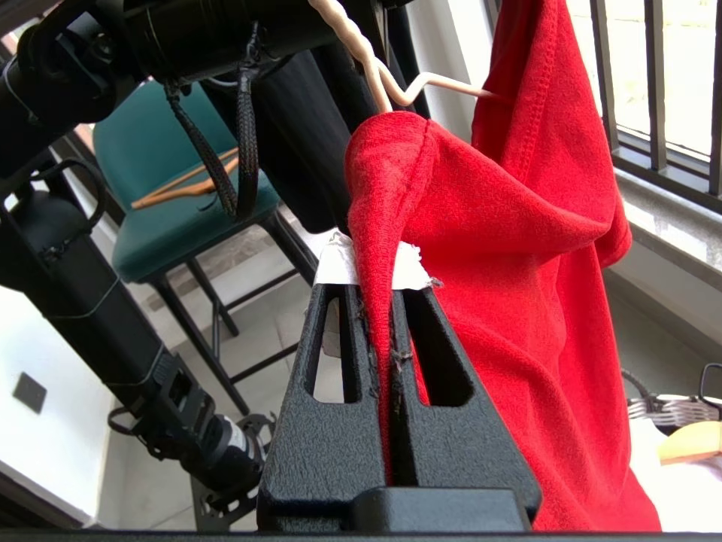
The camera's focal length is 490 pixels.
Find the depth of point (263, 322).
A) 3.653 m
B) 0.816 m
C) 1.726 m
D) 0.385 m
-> C
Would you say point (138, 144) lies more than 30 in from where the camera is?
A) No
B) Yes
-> B
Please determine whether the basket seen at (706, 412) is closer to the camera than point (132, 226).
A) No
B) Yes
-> B
